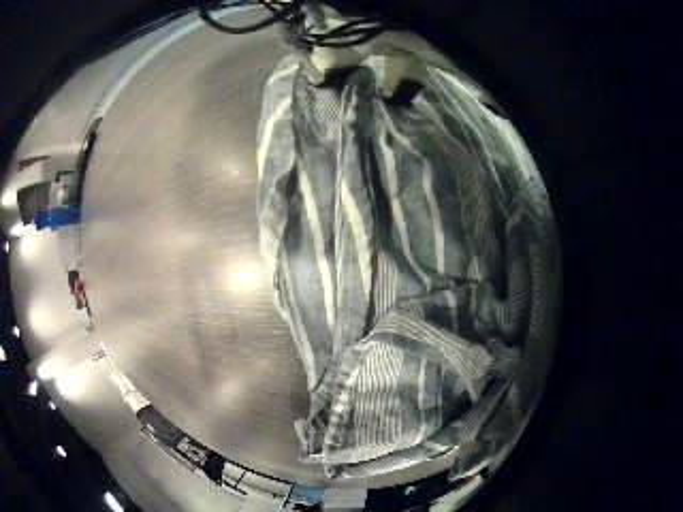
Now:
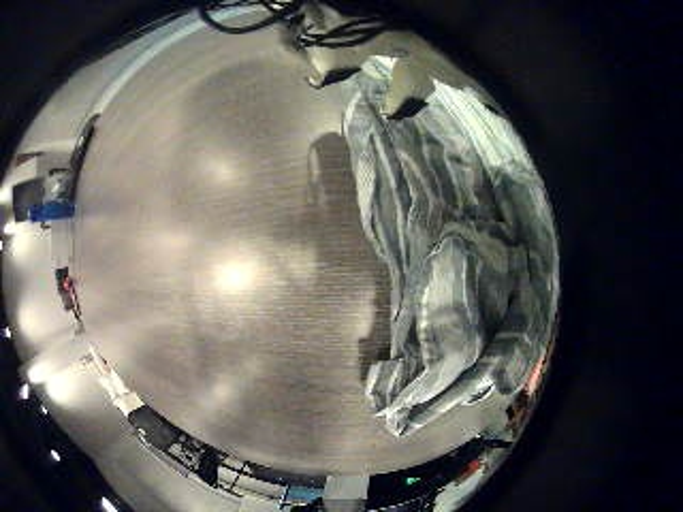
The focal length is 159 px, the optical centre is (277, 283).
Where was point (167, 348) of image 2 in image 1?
[172, 349]
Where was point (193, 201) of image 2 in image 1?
[194, 205]
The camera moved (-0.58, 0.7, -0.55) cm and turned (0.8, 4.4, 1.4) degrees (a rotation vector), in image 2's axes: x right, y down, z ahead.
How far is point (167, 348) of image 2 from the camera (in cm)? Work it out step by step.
In image 1: (172, 349)
Lens distortion: too large to triangulate
Depth by eye ≈ 14.3 cm
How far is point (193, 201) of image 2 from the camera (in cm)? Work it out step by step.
In image 1: (194, 205)
Lens distortion: too large to triangulate
Depth by eye ≈ 9.5 cm
